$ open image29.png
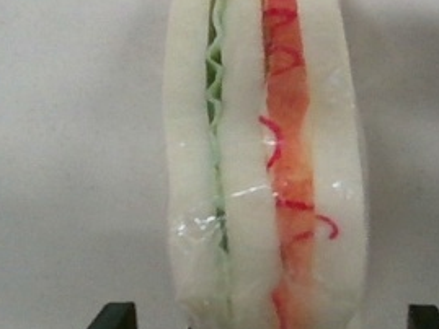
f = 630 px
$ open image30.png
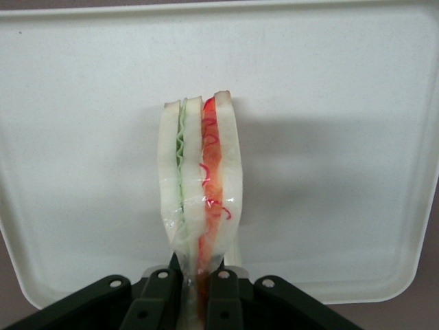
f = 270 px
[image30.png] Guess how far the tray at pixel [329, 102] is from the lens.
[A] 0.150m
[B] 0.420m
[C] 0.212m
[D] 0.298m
C
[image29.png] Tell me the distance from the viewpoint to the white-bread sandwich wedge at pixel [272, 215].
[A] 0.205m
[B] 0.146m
B
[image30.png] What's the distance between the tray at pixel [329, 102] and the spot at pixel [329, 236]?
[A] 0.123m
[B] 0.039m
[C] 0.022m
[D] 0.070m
A
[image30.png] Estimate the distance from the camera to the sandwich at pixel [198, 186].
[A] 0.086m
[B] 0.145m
B
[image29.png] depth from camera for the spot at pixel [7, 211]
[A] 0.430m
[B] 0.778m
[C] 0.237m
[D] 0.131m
C
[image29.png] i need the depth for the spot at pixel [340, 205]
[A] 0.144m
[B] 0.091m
A
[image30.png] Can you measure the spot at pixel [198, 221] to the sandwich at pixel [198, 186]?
0.019m
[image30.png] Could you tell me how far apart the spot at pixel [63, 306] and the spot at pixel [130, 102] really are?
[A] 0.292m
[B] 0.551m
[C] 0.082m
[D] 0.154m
D
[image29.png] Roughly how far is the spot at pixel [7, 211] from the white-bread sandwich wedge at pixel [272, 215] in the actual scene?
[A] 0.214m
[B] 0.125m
B
